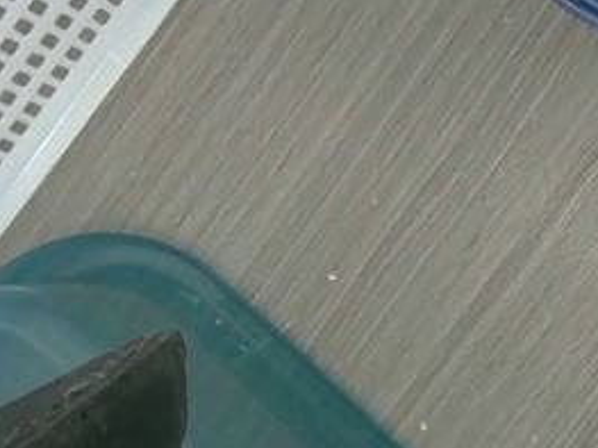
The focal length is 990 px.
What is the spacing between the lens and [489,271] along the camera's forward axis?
1.274 ft

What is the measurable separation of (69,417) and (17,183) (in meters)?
0.385

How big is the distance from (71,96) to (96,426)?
369 mm

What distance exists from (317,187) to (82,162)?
117 millimetres

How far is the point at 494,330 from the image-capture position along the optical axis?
1.263ft

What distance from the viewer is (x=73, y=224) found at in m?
0.473

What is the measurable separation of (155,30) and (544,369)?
234mm

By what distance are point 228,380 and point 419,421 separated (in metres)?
0.086

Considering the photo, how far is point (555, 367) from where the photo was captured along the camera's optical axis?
373mm

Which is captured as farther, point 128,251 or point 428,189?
point 128,251

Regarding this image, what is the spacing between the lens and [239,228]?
438mm

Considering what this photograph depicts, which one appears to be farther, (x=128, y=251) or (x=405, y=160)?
(x=128, y=251)

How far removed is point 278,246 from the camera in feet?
1.407

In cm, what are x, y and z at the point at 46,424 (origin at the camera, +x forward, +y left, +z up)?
(11.0, 2.6, -2.1)

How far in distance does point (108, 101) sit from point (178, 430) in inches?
13.38

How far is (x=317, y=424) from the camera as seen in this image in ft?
1.347

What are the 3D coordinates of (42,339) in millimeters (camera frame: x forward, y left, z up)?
(368, 88, -41)

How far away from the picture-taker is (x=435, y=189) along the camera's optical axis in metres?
0.402

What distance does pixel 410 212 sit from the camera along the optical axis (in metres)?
0.406

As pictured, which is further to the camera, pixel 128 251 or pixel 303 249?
pixel 128 251

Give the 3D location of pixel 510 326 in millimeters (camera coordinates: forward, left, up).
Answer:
(382, -84, -41)
